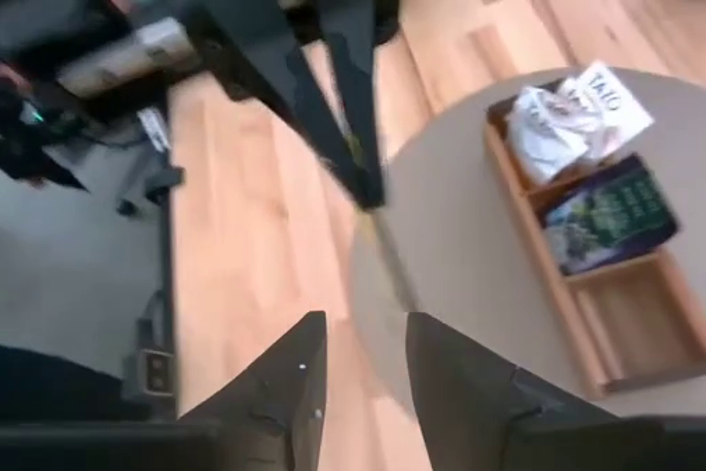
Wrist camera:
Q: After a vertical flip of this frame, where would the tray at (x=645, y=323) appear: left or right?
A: right
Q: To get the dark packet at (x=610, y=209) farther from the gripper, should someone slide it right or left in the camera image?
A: right
